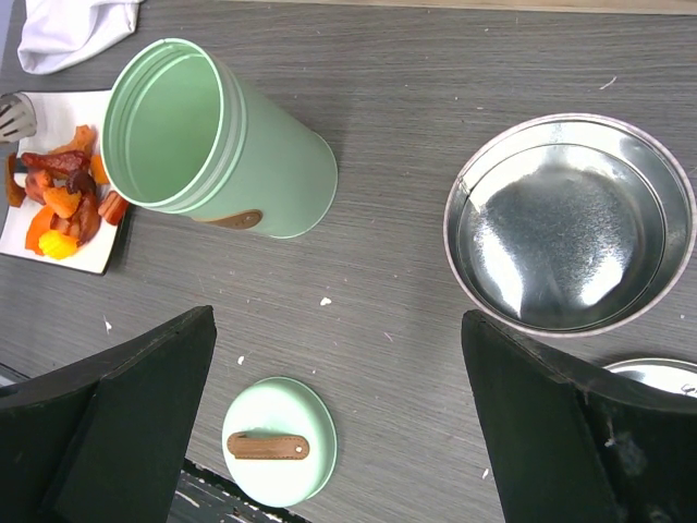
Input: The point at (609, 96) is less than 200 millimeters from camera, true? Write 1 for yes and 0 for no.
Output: 0
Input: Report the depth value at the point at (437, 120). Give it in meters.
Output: 0.351 meters
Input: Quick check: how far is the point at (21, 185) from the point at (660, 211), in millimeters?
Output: 651 millimeters
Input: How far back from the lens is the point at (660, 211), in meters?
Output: 0.268 meters
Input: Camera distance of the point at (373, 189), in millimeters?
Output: 370 millimeters
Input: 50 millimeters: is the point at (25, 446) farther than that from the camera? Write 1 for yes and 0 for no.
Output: 1
